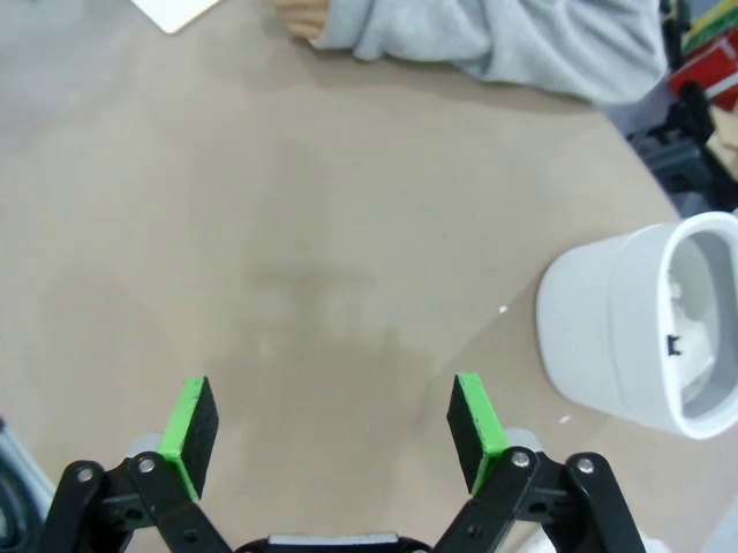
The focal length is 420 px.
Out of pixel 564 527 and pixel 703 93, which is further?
pixel 703 93

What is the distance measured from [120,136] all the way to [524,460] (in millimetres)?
338

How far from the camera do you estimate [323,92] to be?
29.9 centimetres

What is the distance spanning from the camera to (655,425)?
20.3cm

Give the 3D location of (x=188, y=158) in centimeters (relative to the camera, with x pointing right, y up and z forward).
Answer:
(-13.5, 9.6, 28.2)

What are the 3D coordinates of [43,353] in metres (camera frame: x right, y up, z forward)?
(-0.259, -0.052, 0.258)

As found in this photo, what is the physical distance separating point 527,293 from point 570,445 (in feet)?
0.443

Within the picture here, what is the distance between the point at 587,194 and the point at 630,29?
0.529 ft

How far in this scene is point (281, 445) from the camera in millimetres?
279

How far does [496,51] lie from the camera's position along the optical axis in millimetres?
277

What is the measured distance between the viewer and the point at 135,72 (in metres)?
0.279

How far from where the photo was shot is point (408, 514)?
286 millimetres

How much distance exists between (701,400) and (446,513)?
0.672 feet

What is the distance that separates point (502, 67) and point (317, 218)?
0.614ft

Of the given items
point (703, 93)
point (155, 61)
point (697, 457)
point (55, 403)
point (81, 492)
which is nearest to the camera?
point (81, 492)

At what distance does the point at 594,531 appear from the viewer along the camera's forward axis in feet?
0.239

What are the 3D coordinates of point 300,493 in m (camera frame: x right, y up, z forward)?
(-0.051, -0.150, 0.278)

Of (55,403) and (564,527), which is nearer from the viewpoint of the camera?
(564,527)

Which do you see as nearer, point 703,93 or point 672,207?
point 672,207

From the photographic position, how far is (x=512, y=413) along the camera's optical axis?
11.85 inches

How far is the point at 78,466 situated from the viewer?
8.0 centimetres

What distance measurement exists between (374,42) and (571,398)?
1.027 feet

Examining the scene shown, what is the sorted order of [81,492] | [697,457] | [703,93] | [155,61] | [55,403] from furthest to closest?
[703,93]
[697,457]
[155,61]
[55,403]
[81,492]
